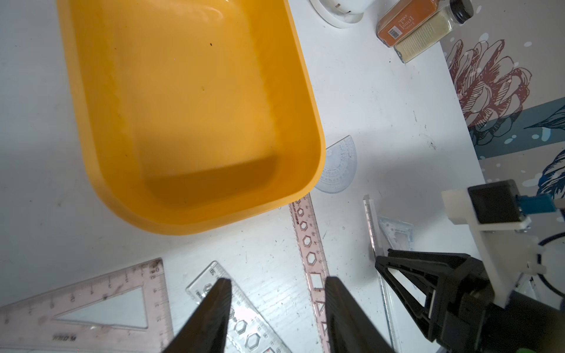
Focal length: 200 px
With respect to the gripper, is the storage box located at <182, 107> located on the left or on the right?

Left.

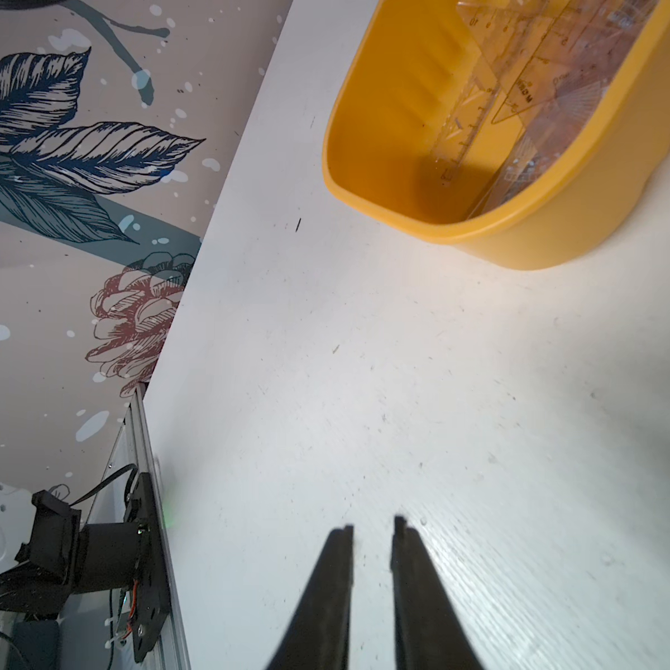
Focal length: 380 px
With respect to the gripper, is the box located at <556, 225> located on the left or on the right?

Right.

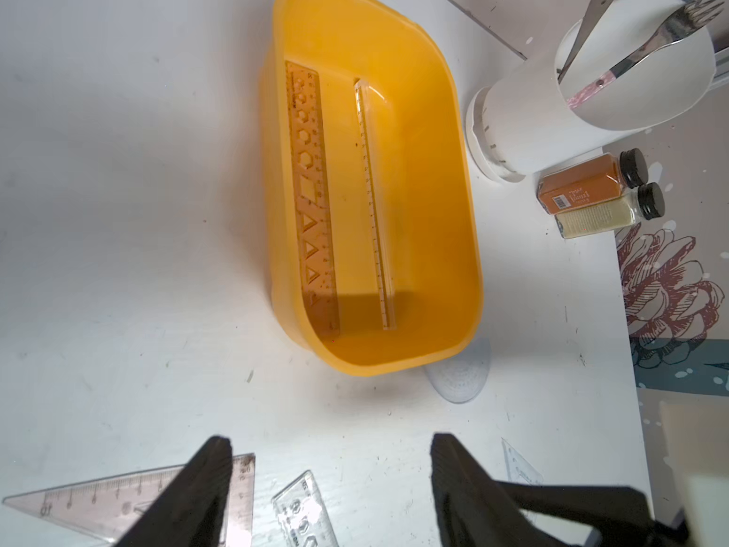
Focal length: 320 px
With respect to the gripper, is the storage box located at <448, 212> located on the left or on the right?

Right.

